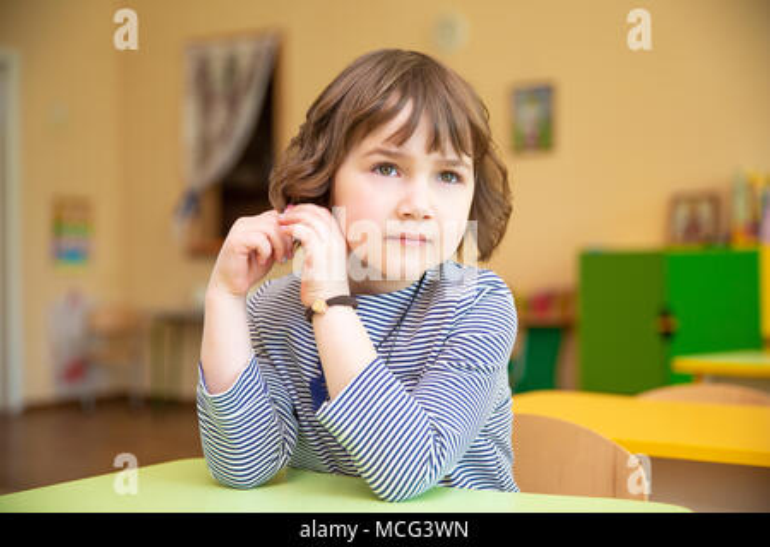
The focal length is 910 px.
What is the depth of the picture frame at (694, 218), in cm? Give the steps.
Edge pixels: (666, 218), (722, 218)
Real size ≈ 28.5 cm
Size in pixels = 722 − 666 = 56 px
Depth = focal length × real size / size in pixels = 910 × 28.5 / 56 = 463.1 cm
